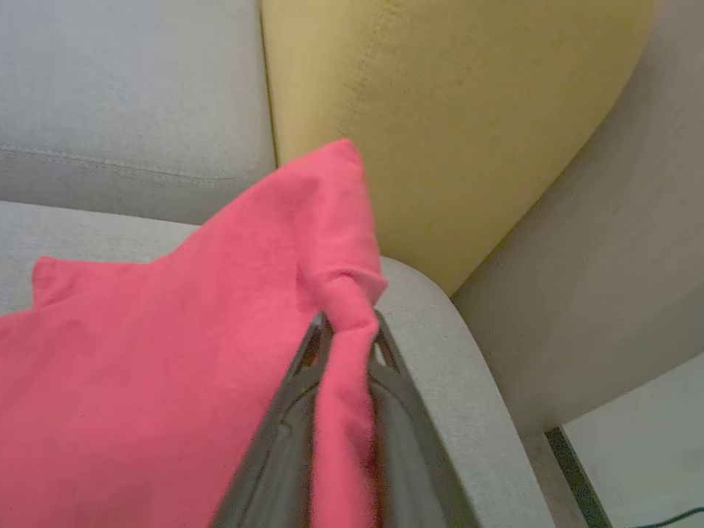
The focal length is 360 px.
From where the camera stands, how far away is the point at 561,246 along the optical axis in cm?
46.8

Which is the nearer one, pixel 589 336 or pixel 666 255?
pixel 666 255

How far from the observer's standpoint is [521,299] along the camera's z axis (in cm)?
51.2

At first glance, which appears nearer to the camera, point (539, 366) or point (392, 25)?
point (392, 25)

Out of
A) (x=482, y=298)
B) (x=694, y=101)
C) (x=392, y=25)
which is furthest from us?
(x=482, y=298)

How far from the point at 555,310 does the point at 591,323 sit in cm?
4.8

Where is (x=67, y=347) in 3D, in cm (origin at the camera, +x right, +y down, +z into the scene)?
(-13.1, 3.9, 15.9)

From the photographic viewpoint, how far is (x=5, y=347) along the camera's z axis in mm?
160

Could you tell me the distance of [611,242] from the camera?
41.4 centimetres

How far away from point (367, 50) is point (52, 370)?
32.9 cm

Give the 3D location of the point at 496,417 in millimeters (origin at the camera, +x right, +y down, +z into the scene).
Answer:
(115, 123, 281)

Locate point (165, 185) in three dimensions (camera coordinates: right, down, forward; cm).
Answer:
(-20.2, -8.5, 39.2)

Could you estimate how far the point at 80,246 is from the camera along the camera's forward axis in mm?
262

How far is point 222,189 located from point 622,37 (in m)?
0.409

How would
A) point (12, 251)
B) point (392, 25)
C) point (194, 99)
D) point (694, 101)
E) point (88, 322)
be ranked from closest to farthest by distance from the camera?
1. point (88, 322)
2. point (12, 251)
3. point (392, 25)
4. point (694, 101)
5. point (194, 99)

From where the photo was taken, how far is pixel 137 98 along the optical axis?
439 mm

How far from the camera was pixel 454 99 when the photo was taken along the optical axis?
0.331 metres

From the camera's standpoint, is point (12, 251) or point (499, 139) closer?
point (12, 251)

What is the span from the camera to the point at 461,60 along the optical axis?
312mm

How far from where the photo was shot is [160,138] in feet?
1.349

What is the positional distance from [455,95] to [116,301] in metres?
0.307

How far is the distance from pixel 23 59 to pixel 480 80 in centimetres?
51.0

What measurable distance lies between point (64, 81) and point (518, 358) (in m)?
0.669
